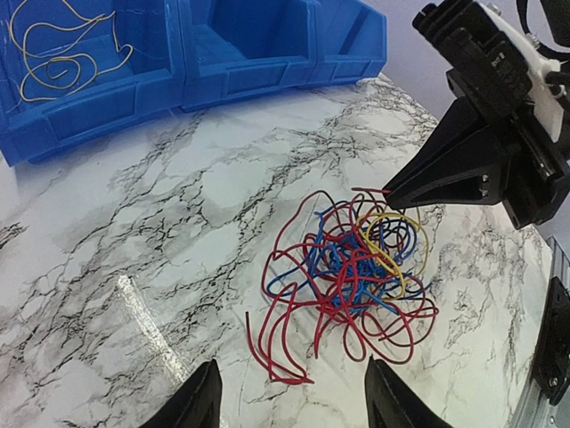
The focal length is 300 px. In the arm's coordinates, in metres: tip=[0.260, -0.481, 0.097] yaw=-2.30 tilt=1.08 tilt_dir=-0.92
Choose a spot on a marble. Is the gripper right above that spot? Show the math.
Marble: at (137, 236)
Where the gripper would land: (246, 388)
Gap right in the picture ≈ -0.082 m
Gap up in the picture ≈ 0.089 m
Picture right, in the arm's axes = (cos(yaw), sin(yaw)) = (cos(-2.30), sin(-2.30)) = (-0.666, -0.746)
Picture up, in the arm's axes = (-sin(yaw), cos(yaw)) = (0.746, -0.666)
Move = gap right × picture right + gap up × picture up = -0.082 × (-0.666, -0.746) + 0.089 × (0.746, -0.666) = (0.121, 0.002) m
Goal = tip + move = (0.260, -0.481) + (0.121, 0.002) = (0.381, -0.479) m
Length of the move = √(0.121² + 0.002²) = 0.121 m
Lined up (within 0.02 m)? 0.121 ≥ 0.02, so no
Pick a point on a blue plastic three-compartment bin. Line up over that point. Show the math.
Blue plastic three-compartment bin: at (205, 53)
Where the gripper would land: (246, 388)
Gap right in the picture ≈ -0.089 m
Gap up in the picture ≈ 0.359 m
Picture right, in the arm's axes = (cos(yaw), sin(yaw)) = (cos(-2.30), sin(-2.30)) = (-0.666, -0.746)
Picture up, in the arm's axes = (-sin(yaw), cos(yaw)) = (0.746, -0.666)
Move = gap right × picture right + gap up × picture up = -0.089 × (-0.666, -0.746) + 0.359 × (0.746, -0.666) = (0.327, -0.173) m
Goal = tip + move = (0.260, -0.481) + (0.327, -0.173) = (0.587, -0.654) m
Length of the move = √(0.327² + (-0.173)²) = 0.370 m
Lined up to begin with (within 0.02 m)? 0.370 ≥ 0.02, so no
